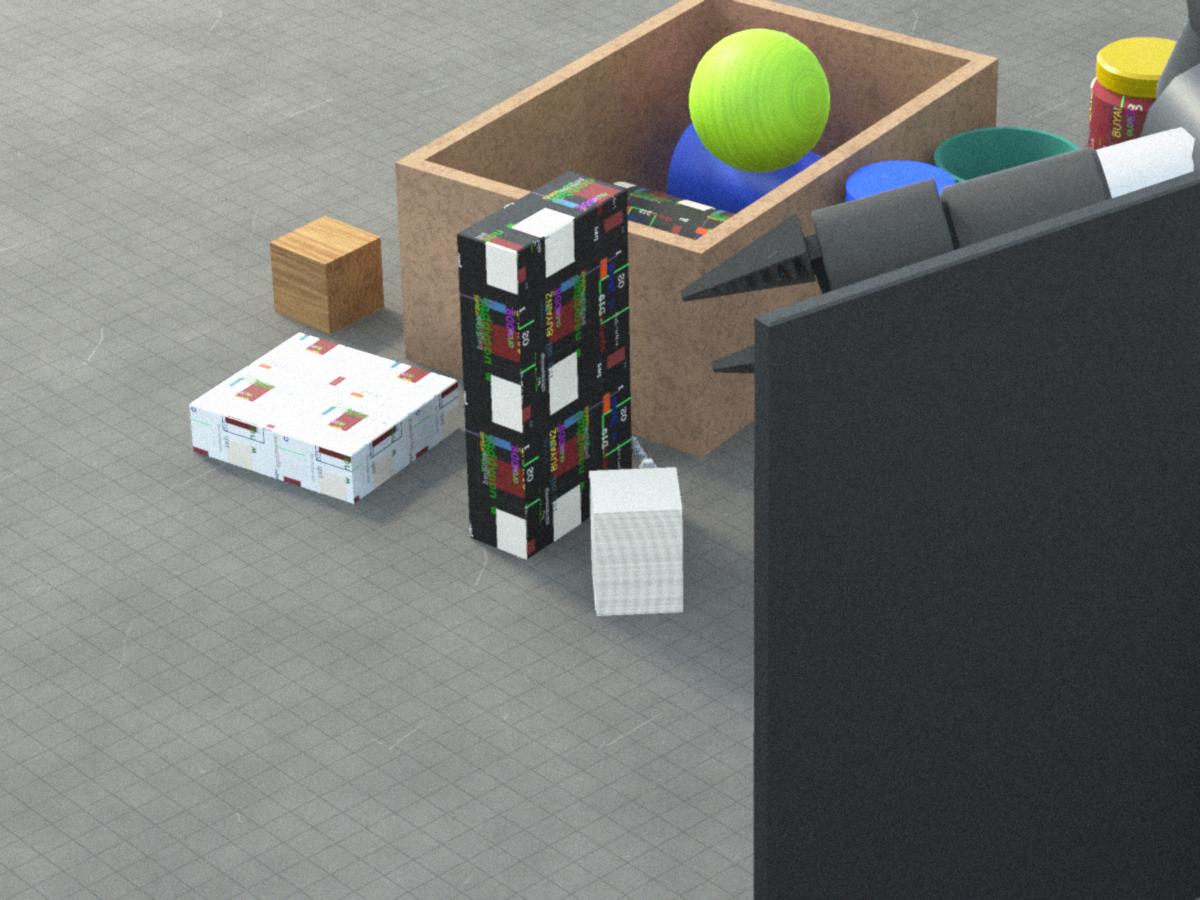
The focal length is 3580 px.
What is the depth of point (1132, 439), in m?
1.261
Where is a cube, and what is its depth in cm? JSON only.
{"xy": [327, 274], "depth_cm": 199.9}
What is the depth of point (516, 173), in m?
2.009
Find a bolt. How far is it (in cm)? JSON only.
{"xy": [641, 455], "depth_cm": 187.7}
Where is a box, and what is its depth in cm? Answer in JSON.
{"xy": [325, 417], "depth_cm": 187.0}
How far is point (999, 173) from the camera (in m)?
1.678
